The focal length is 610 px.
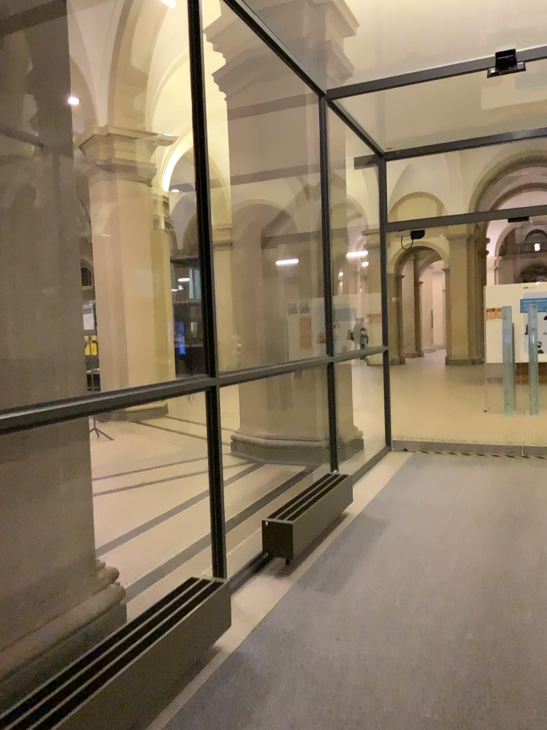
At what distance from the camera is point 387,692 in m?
2.29

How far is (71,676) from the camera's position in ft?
6.52

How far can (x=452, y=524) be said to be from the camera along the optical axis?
4105 millimetres

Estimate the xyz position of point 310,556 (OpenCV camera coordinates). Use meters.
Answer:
(0.23, 1.21, 3.70)

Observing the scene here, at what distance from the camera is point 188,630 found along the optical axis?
2.38 metres

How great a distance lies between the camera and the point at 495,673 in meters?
2.40

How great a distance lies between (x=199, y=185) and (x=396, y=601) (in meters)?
2.29

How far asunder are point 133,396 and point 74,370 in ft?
1.38

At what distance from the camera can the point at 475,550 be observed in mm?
3654

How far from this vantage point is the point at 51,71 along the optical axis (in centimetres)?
262

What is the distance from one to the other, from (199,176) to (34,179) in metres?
0.81

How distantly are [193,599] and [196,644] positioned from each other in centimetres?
17

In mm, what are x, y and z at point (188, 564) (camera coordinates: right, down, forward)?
(-500, 1231, 3607)

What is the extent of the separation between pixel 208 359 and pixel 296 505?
1.26 meters

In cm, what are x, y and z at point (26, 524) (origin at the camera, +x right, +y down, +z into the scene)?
(-99, 68, 245)

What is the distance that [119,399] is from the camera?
242cm

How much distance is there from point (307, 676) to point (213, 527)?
2.70 ft

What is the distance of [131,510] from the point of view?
4621mm
